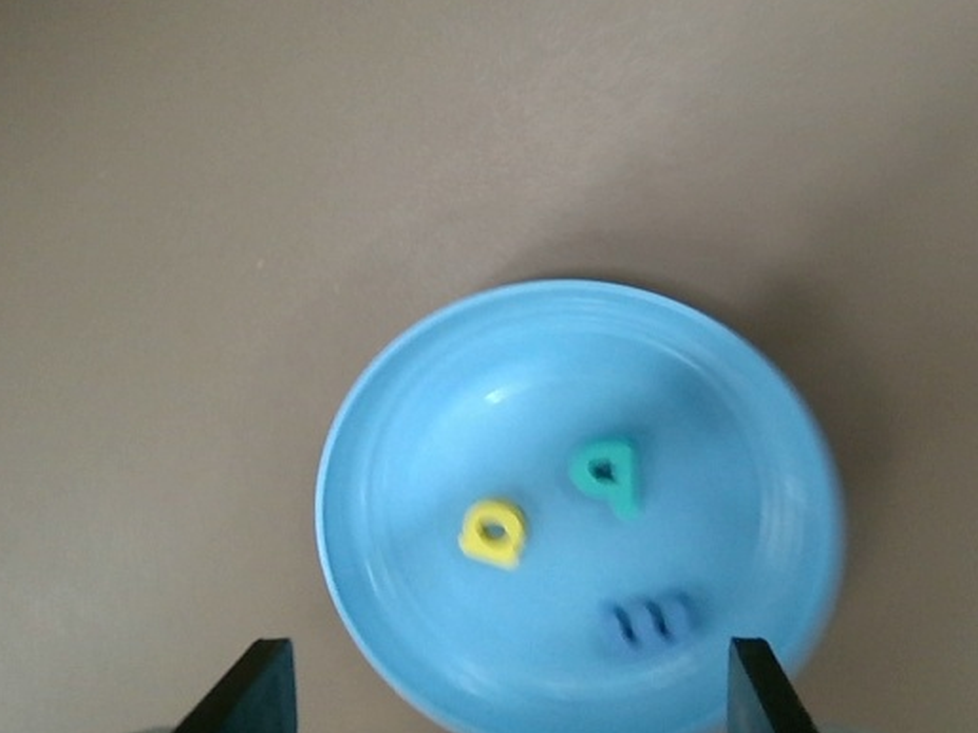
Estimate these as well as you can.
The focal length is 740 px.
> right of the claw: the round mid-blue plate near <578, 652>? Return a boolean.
True
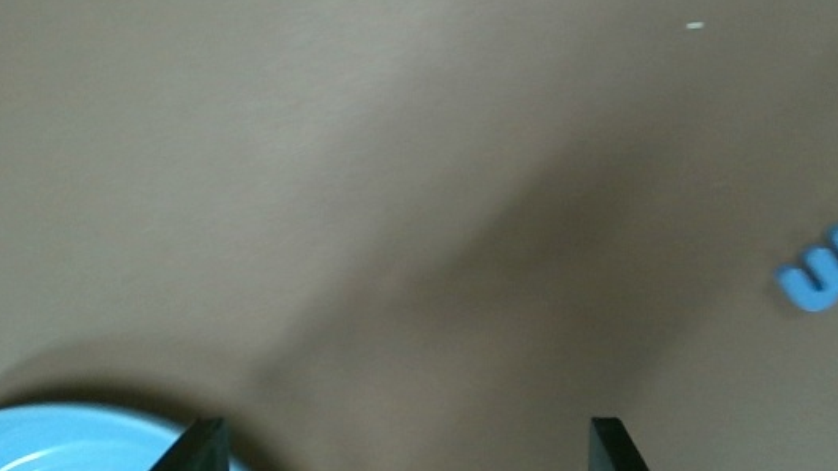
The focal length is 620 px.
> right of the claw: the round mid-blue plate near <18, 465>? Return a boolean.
False
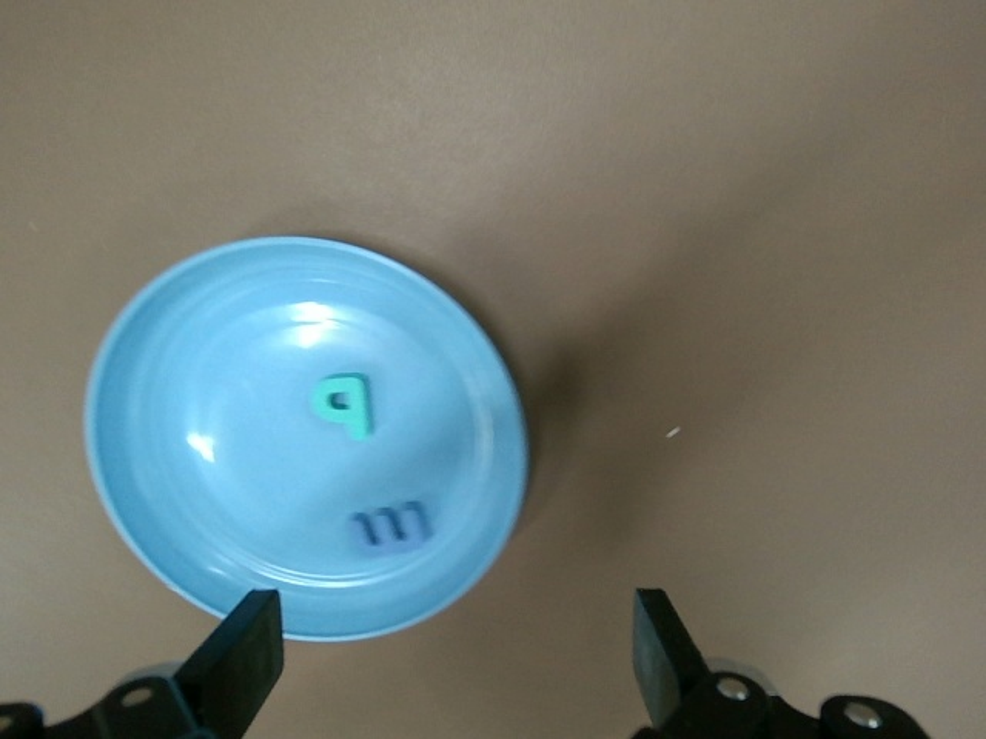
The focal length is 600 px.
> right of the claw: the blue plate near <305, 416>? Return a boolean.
False
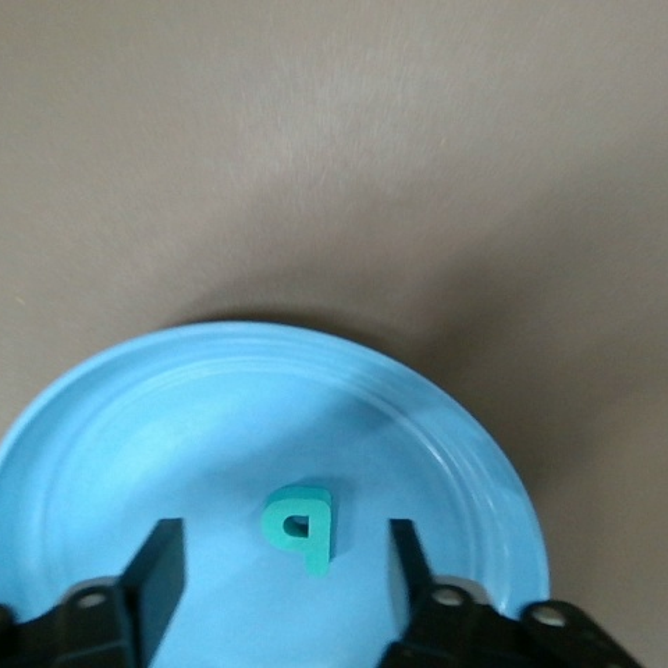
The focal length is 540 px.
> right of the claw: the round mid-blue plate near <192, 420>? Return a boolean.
False
